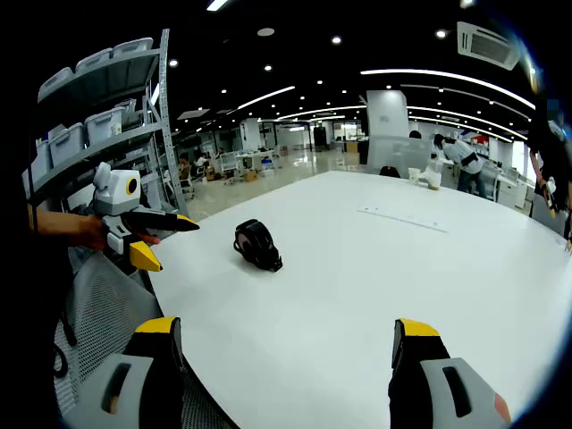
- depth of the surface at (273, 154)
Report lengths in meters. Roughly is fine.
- 4.87 m.
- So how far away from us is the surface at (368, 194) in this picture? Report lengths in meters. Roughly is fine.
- 0.70 m.
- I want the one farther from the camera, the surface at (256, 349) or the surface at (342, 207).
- The surface at (342, 207).
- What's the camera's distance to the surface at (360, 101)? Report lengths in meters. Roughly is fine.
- 4.46 m.
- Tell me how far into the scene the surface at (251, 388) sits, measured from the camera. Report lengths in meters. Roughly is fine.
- 0.16 m.
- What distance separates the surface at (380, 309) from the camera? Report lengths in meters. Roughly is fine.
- 0.24 m.
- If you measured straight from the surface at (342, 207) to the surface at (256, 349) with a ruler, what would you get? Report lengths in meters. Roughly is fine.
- 0.50 m.
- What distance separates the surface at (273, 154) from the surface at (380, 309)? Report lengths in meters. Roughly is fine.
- 5.14 m.
